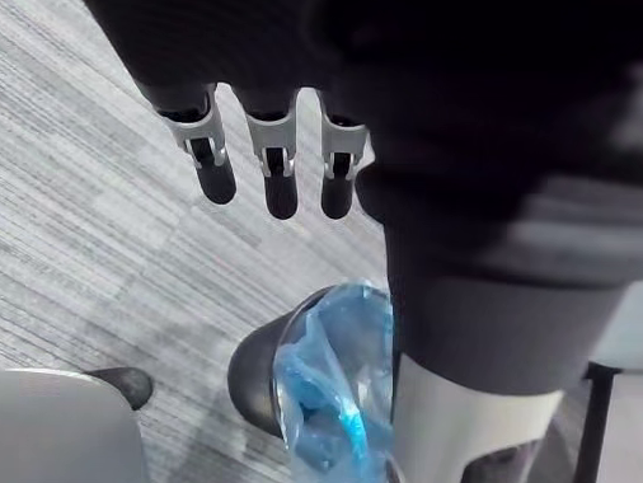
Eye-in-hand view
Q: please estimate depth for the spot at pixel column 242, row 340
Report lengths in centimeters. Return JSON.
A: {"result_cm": 64.9}
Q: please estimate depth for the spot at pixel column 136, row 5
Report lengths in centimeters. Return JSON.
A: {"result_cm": 6.8}
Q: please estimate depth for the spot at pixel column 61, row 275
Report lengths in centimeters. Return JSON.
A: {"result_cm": 56.3}
